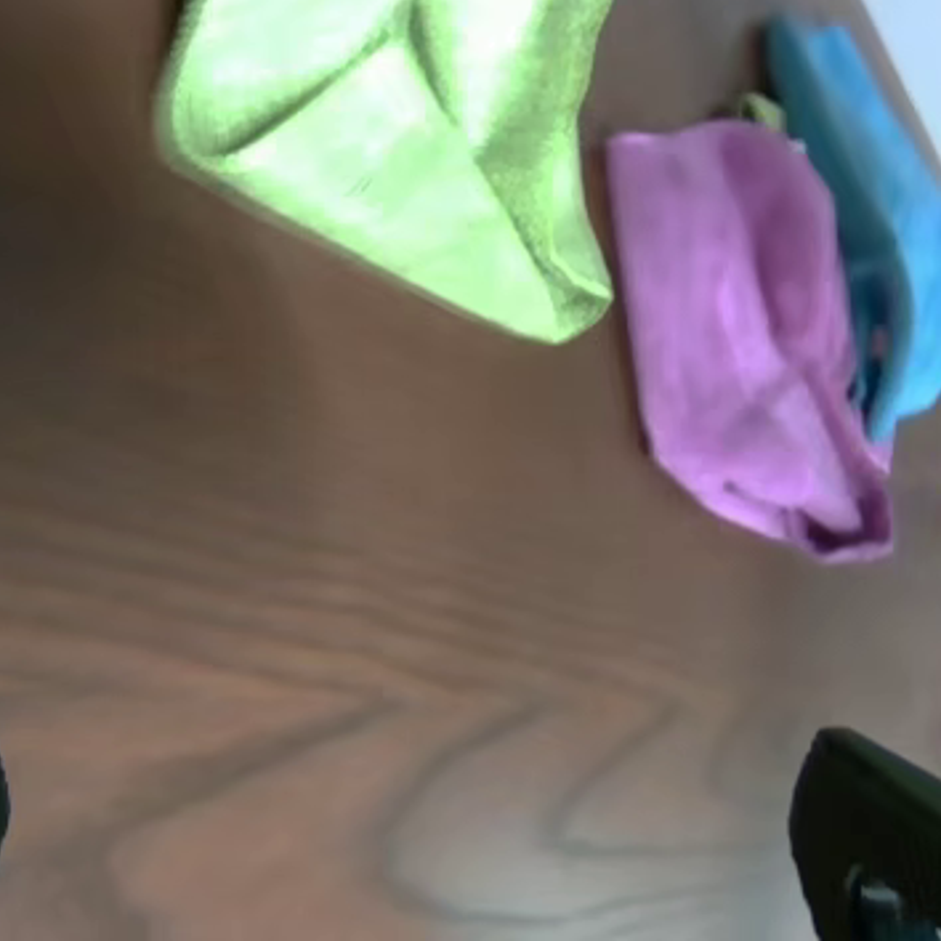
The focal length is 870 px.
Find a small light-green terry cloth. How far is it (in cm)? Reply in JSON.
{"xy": [368, 102], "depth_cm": 23.4}
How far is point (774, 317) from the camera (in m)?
0.461
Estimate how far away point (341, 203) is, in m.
0.226
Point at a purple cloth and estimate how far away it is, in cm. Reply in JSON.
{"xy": [734, 299], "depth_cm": 42.7}
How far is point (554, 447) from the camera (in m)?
0.330
